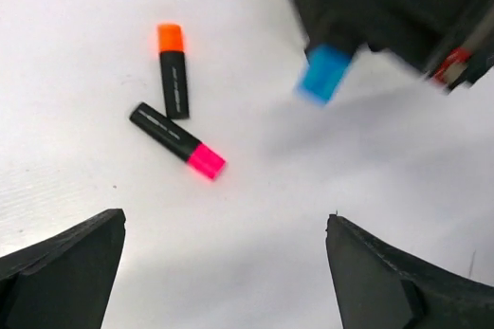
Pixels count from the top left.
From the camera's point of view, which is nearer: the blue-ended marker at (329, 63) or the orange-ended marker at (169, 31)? The blue-ended marker
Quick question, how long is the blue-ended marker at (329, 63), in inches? Around 1.4 in
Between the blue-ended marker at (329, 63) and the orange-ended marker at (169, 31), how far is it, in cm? Around 21.6 cm
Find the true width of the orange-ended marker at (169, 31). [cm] Around 2.4 cm
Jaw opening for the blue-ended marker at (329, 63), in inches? Around 0.9 in
